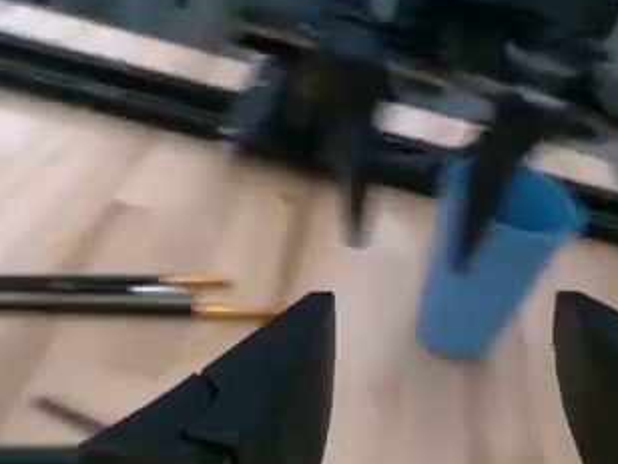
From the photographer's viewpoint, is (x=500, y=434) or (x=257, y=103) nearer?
(x=500, y=434)

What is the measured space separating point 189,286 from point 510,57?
10.80 inches

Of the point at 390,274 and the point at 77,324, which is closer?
the point at 77,324

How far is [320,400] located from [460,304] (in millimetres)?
328

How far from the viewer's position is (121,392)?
37.6 cm

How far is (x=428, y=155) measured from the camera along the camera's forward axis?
611 millimetres

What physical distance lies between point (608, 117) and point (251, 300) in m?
0.269

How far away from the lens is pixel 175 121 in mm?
600

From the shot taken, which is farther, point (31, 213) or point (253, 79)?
point (253, 79)

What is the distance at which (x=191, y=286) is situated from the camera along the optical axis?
1.475 feet

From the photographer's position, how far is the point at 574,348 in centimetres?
9.2

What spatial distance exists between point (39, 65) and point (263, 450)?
0.634m

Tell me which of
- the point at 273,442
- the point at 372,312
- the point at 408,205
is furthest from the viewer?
the point at 408,205

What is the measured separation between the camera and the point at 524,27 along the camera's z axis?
246mm

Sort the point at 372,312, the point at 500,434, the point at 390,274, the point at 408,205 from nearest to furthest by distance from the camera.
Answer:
1. the point at 500,434
2. the point at 372,312
3. the point at 390,274
4. the point at 408,205

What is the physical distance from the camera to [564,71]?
25.2cm

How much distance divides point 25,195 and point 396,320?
11.14 inches

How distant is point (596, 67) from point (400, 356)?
241 millimetres

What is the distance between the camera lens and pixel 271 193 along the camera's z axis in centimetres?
55.3

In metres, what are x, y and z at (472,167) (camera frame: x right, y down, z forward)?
(0.072, -0.028, 0.279)

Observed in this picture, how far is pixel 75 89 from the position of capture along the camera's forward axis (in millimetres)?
602

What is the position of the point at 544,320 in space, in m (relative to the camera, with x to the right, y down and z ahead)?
(0.183, 0.068, 0.487)

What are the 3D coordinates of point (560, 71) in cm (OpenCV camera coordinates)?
(10.3, -6.5, 25.2)
